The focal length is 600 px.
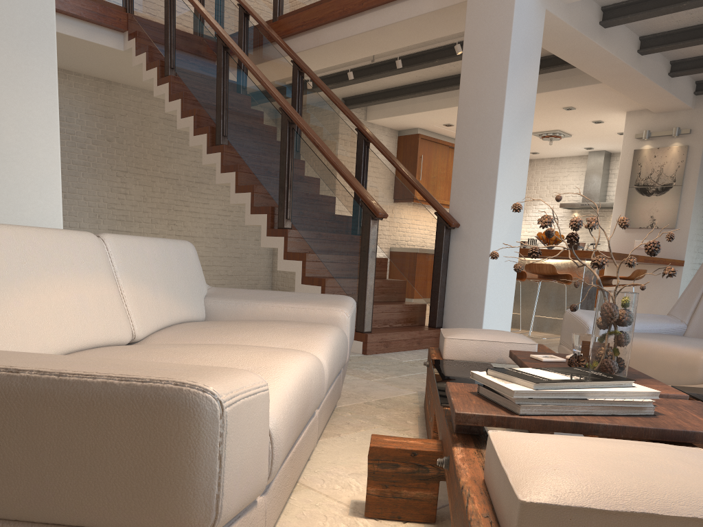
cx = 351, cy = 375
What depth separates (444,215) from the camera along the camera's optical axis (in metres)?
4.97

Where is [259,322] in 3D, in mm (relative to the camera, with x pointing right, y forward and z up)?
(-377, 2462, 217)

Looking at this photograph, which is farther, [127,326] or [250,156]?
[250,156]

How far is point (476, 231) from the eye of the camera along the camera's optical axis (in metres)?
4.88

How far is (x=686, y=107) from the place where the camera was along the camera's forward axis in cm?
729

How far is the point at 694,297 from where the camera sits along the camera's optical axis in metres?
3.18

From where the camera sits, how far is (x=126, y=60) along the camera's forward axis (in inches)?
281

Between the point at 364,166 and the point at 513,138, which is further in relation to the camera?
the point at 364,166

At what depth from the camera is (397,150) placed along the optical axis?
9.94 meters

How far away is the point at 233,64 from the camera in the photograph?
17.8 feet

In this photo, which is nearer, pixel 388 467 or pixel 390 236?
pixel 388 467

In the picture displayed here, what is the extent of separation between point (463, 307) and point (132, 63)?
4.74 metres

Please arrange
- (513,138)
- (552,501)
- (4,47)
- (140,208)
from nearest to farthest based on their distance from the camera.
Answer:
(552,501) < (4,47) < (513,138) < (140,208)

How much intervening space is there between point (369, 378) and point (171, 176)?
21.8ft

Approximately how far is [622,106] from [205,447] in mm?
8462

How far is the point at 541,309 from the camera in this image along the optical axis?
6795 millimetres

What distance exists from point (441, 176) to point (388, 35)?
14.9 ft

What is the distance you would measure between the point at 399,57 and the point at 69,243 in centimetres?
630

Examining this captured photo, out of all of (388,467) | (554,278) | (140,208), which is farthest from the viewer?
(140,208)

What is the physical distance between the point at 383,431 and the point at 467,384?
2.95 ft

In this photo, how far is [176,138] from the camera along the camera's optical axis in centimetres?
887

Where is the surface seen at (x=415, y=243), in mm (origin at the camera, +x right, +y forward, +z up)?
(565, 5270, 1161)

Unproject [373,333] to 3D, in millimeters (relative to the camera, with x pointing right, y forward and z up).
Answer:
(171, 4580, 321)
